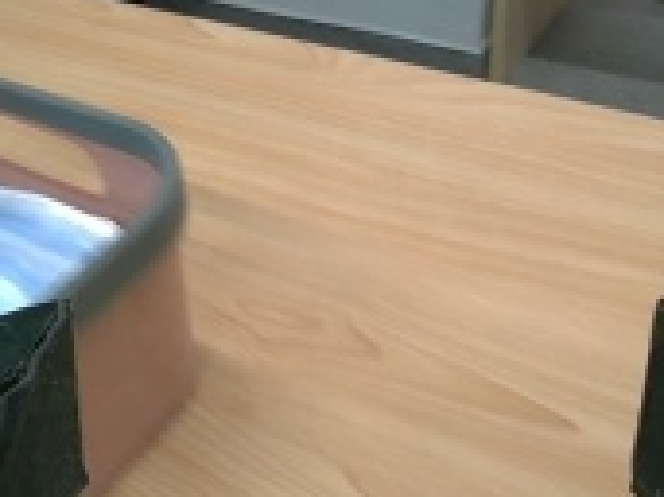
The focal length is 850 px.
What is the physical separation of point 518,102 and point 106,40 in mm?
244

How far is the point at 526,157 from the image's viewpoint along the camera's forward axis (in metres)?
0.387

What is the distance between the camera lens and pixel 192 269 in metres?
0.343

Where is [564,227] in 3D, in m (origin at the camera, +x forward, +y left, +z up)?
(0.348, -0.094, 0.008)

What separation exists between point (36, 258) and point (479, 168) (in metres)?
0.195

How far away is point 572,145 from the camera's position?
1.284 ft

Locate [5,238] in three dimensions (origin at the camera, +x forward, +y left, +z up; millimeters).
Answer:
(304, 119, 3)

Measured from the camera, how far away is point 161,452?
0.274 metres

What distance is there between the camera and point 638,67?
1.540 meters

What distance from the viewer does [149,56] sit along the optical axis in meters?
0.483

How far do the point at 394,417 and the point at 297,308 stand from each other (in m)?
0.063

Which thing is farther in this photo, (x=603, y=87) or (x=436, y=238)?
(x=603, y=87)

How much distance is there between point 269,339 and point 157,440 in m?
0.057

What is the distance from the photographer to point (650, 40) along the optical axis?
1607mm

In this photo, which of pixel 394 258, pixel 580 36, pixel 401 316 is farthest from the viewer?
pixel 580 36

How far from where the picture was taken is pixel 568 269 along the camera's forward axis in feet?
1.081

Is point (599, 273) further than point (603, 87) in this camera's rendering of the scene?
No

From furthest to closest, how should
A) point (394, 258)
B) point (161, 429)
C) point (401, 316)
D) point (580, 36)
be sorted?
point (580, 36)
point (394, 258)
point (401, 316)
point (161, 429)

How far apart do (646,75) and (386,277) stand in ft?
4.372

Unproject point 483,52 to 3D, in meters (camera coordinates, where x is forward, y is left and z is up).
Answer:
(1.501, -0.261, 0.338)

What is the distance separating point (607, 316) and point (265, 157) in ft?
0.566

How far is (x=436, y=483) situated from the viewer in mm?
260

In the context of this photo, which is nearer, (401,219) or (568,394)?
(568,394)
